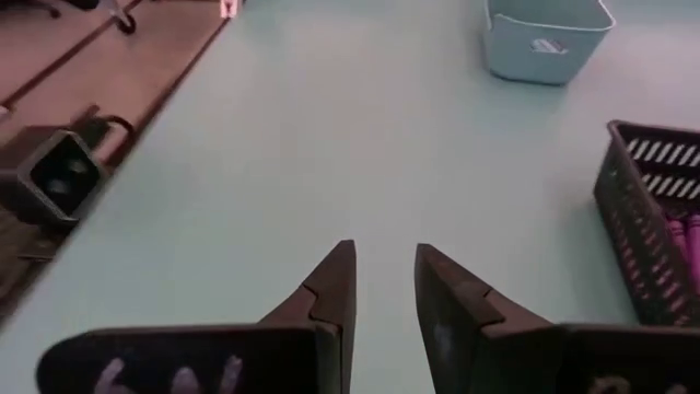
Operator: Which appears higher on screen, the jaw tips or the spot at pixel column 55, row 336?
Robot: the jaw tips
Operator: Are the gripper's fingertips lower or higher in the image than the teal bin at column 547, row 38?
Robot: lower
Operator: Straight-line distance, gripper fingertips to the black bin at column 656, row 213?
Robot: ~16 cm
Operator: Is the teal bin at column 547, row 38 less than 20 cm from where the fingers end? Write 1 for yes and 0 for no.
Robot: 0
